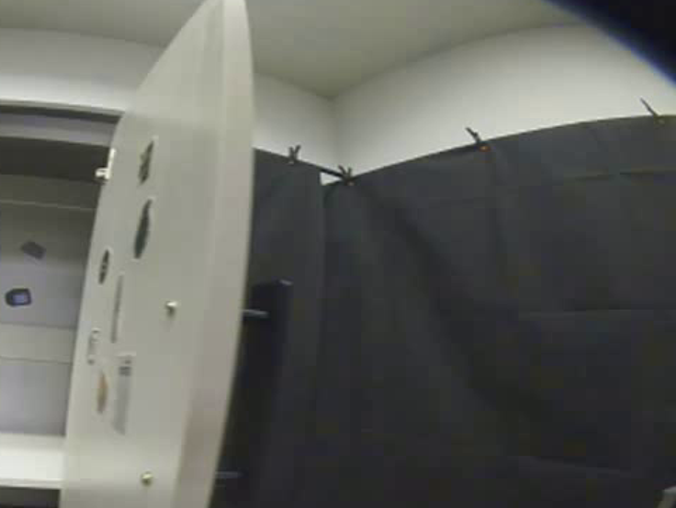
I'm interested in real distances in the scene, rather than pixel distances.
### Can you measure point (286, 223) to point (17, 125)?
Roughly 815mm in a straight line.

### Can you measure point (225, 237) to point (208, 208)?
Roughly 17mm in a straight line.

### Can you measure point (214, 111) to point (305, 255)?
Roughly 1039mm in a straight line.

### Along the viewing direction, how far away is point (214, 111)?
Depth: 191mm.

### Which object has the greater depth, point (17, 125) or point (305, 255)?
point (305, 255)

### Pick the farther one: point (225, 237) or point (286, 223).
Point (286, 223) is further away.

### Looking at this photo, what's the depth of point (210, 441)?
Looks like 138mm.

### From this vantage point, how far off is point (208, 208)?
The depth is 168mm.

